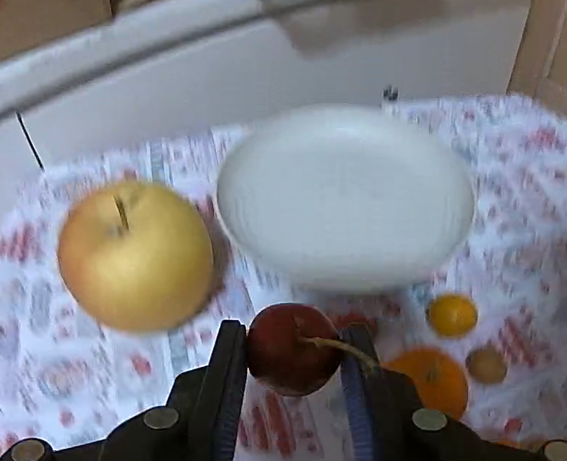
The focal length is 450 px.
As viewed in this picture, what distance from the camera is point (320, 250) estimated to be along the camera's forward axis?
310 millimetres

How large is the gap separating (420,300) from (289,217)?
0.113 meters

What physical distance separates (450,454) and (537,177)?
35.8cm

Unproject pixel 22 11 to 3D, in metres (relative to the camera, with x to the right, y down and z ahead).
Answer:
(-0.219, -0.180, 0.290)

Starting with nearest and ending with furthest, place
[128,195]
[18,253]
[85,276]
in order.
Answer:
[85,276], [128,195], [18,253]

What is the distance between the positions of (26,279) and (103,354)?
9.3cm

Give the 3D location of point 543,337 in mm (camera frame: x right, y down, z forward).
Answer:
(175, 73, 257)

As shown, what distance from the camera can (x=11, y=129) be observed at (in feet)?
1.084

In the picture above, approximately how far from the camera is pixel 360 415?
0.297ft

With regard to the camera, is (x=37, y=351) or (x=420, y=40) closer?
(x=37, y=351)

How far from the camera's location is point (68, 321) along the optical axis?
0.272m

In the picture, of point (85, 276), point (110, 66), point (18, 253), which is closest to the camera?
point (85, 276)

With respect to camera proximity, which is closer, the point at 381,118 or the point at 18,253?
the point at 18,253

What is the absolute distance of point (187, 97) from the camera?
1.393ft

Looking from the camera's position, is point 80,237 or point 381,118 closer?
point 80,237

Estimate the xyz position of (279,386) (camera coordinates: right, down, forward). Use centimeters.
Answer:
(-0.1, 4.2, 11.5)

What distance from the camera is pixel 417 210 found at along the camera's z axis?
33.0 cm

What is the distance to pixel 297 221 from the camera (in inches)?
12.84

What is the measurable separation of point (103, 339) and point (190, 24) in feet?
0.924

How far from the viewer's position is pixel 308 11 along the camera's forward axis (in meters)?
0.437

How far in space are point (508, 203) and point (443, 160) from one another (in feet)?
0.218

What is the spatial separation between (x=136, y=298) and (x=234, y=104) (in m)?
0.296

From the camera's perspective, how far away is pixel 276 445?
225mm
